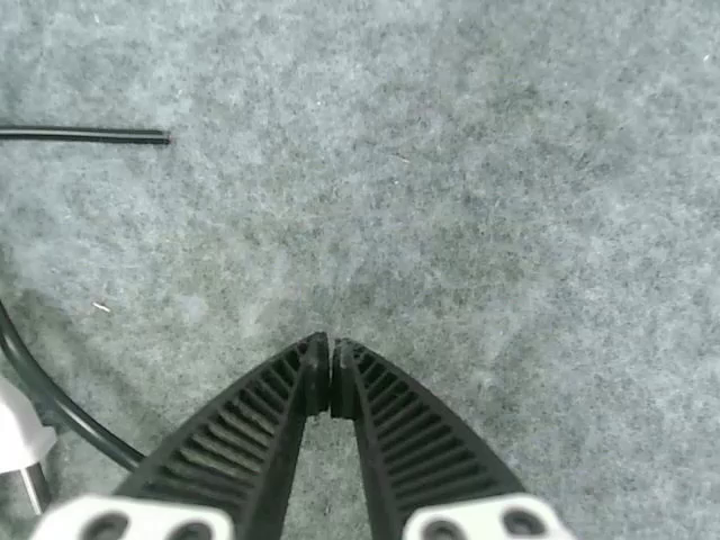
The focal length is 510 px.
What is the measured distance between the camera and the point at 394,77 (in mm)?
145

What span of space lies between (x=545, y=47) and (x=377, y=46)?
0.049 m

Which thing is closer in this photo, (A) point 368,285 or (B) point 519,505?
(B) point 519,505

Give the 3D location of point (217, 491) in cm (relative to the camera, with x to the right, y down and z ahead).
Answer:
(-2.4, 3.5, 8.0)

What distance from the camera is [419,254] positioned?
141mm

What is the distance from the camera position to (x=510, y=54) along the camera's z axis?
148 millimetres

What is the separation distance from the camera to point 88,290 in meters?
0.134

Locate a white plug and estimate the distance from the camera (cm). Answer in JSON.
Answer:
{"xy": [17, 444], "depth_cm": 12.0}

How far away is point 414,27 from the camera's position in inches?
5.79

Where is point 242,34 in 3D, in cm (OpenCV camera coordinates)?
(-3.6, -6.7, 14.4)

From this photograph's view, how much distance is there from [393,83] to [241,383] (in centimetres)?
9.2

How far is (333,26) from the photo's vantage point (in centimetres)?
14.5

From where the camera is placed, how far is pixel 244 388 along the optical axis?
0.340ft

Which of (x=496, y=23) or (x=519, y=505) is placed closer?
(x=519, y=505)

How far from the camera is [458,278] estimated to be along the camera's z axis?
14.1 cm

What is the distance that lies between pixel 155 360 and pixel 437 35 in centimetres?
12.0

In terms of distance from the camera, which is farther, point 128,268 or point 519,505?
point 128,268

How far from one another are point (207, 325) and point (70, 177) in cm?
5.4
